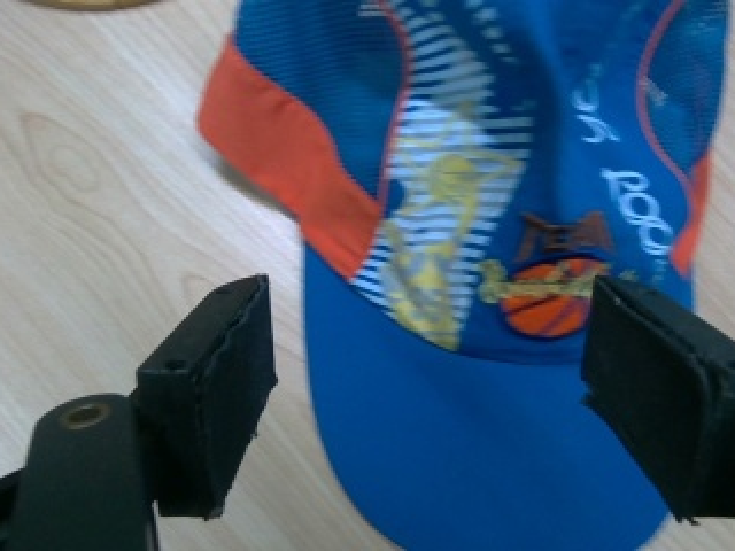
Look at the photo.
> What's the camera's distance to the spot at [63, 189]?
approximately 20 cm
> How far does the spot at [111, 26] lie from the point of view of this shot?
approximately 22 cm
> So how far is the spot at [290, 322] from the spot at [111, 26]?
approximately 16 cm
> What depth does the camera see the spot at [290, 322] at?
approximately 19 cm
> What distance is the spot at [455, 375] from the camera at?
approximately 18 cm
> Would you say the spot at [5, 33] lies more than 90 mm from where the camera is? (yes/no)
yes
